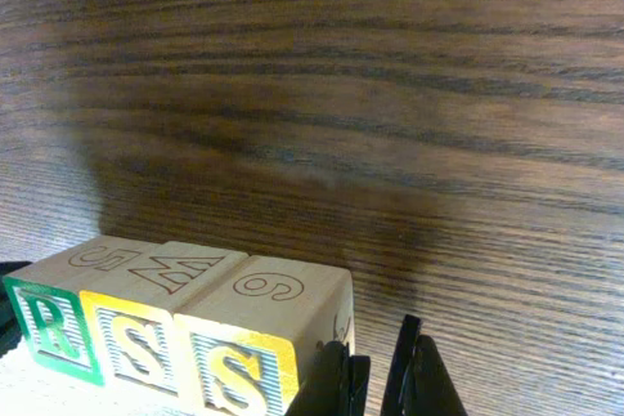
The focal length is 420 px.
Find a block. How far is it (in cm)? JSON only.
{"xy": [256, 326], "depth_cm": 8.4}
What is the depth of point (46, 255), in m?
0.154
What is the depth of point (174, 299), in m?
0.094
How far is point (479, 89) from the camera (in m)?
0.082
